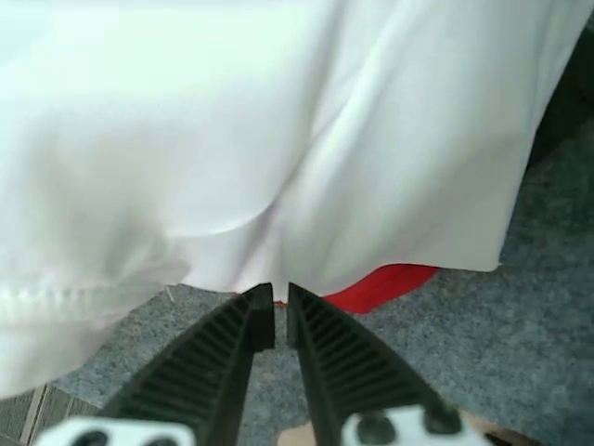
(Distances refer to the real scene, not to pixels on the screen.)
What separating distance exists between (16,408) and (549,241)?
4.007 feet

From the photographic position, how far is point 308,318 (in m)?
0.112

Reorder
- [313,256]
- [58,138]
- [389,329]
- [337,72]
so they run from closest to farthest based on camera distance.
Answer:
[58,138], [337,72], [313,256], [389,329]

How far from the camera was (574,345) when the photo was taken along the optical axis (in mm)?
190

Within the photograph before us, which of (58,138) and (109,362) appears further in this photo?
(109,362)

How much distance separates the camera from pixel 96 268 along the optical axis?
0.097 metres

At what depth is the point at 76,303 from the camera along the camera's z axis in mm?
97

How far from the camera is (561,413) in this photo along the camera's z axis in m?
0.194

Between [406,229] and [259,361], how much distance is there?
0.120 meters

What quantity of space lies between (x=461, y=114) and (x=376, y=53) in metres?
0.028

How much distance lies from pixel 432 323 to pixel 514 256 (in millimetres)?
47

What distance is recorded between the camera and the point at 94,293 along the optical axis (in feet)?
0.324

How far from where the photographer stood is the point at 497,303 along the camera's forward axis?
0.191 metres

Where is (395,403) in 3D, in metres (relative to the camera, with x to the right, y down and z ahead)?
(0.019, 0.035, 0.082)

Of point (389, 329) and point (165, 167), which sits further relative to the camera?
point (389, 329)

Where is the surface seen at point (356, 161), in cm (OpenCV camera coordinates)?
(1.6, -1.7, 11.1)

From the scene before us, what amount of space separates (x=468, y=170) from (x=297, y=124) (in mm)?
55

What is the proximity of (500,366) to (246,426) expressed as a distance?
131mm

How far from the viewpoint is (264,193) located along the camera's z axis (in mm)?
99

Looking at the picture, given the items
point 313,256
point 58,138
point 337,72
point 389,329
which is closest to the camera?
point 58,138

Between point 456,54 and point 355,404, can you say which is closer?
point 355,404

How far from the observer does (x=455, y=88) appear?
0.106 meters

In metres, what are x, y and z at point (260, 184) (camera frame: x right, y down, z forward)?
(-0.008, -0.009, 0.098)
